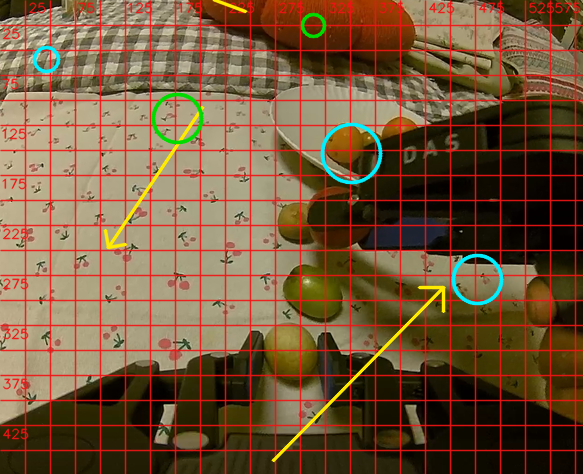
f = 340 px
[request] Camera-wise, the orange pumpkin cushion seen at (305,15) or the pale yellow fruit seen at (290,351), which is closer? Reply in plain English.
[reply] Between the orange pumpkin cushion seen at (305,15) and the pale yellow fruit seen at (290,351), the one that comes first in depth is the pale yellow fruit.
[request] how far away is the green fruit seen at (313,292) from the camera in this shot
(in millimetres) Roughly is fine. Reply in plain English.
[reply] In camera coordinates, the green fruit seen at (313,292) has a depth of 189 millimetres.
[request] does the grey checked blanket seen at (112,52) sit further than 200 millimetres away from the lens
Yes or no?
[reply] Yes.
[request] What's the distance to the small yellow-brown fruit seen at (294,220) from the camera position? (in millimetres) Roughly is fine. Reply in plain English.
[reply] Measured from the camera, the small yellow-brown fruit seen at (294,220) is 232 millimetres away.
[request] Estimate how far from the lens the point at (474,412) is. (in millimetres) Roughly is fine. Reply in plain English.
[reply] The point at (474,412) is at a depth of 62 millimetres.
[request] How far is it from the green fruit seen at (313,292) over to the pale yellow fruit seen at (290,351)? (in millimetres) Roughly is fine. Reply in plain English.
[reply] As the crow flies, the green fruit seen at (313,292) to the pale yellow fruit seen at (290,351) is 49 millimetres.
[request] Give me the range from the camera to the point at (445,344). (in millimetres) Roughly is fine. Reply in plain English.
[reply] The point at (445,344) is at a depth of 205 millimetres.
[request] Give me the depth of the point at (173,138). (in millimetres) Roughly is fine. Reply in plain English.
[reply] The depth of the point at (173,138) is 305 millimetres.
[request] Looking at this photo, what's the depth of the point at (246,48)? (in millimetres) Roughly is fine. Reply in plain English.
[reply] From the viewpoint of this photo, the point at (246,48) is 393 millimetres away.
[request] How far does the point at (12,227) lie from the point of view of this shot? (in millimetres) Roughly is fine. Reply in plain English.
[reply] The distance from the camera to the point at (12,227) is 193 millimetres.
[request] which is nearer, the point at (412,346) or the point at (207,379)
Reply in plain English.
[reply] When the point at (412,346) and the point at (207,379) are compared by distance to the camera, the closer is the point at (207,379).
